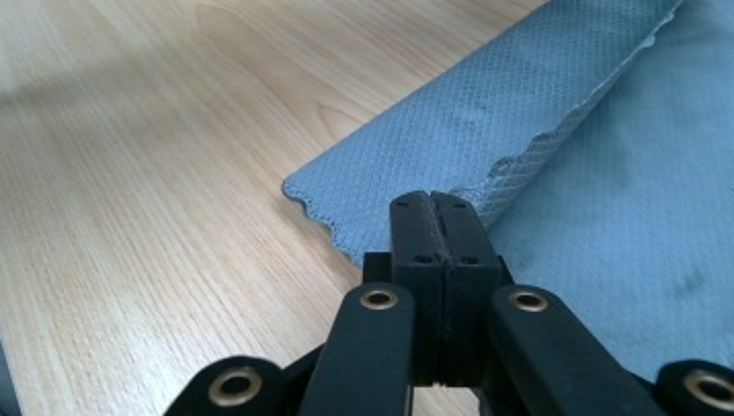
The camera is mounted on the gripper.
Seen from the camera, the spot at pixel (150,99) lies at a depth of 220 mm.
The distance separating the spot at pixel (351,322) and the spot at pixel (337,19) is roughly 219 mm.
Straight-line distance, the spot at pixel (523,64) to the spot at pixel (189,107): 153 mm.
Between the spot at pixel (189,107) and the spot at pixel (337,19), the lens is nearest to the spot at pixel (189,107).
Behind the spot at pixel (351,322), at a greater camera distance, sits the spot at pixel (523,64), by 122 mm.
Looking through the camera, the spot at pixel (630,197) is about 156 mm away.
